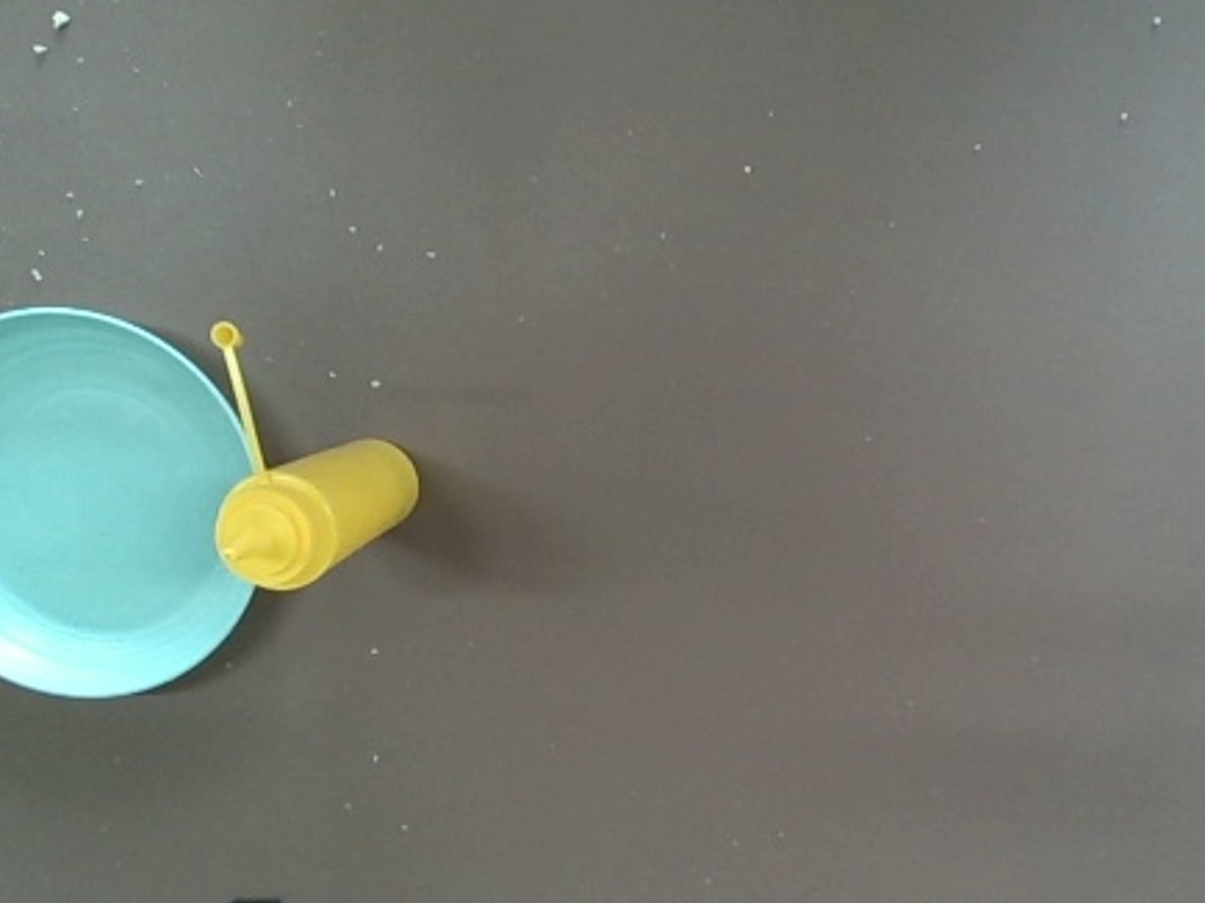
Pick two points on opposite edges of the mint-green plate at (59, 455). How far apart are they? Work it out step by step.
Actual size ~ 19.6 cm
Opposite edges: (57, 308), (65, 693)
Size in pixels = sqrt((65 - 57)**2 + (693 - 308)**2) = 385 px
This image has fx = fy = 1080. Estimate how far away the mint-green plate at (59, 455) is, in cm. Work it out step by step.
Distance from the camera = focal length * actual size / size in pixels = 1080 * 19.6 / 385 = 55.0 cm
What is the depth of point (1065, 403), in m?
0.545
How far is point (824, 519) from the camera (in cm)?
55.6
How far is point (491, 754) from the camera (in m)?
0.581
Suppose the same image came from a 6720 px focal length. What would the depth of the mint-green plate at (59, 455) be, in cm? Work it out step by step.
Distance from the camera = focal length * actual size / size in pixels = 6720 * 19.6 / 385 = 342.1 cm
